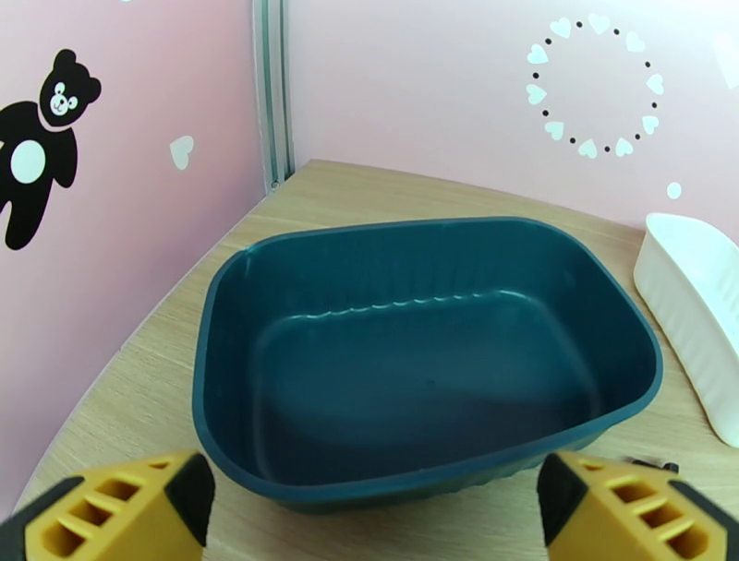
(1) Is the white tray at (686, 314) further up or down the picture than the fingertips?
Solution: Up
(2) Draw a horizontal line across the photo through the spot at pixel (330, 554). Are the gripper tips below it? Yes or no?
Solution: No
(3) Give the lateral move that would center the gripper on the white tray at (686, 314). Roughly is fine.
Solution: Right: 24 cm
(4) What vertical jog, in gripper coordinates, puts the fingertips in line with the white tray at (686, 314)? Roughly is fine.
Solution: Down: 4 cm
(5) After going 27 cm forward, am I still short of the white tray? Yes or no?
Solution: No
